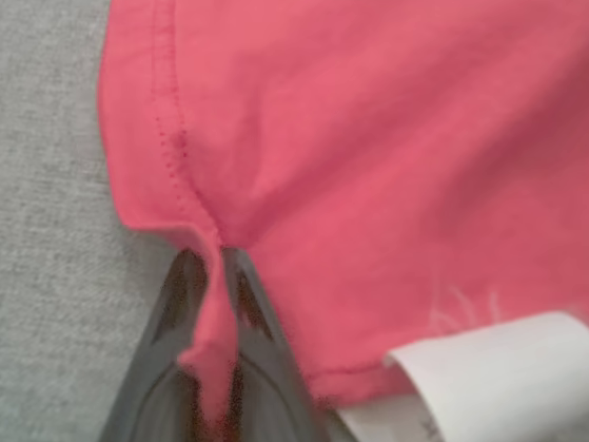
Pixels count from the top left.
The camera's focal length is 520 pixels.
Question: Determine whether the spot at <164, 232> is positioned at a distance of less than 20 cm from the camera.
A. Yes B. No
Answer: A

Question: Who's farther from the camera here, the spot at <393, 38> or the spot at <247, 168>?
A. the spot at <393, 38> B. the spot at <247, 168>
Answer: A

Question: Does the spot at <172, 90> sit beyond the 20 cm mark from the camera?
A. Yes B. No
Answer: B

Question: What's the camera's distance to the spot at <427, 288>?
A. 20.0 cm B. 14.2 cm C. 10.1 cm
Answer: C

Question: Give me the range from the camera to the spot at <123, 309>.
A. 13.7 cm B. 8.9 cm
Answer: B

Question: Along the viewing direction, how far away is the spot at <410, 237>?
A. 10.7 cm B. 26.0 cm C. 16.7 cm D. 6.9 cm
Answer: A

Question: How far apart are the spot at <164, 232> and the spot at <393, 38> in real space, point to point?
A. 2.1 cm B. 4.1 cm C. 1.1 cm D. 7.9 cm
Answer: D

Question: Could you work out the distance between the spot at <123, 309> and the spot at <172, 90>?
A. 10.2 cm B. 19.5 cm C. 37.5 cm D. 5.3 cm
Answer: D

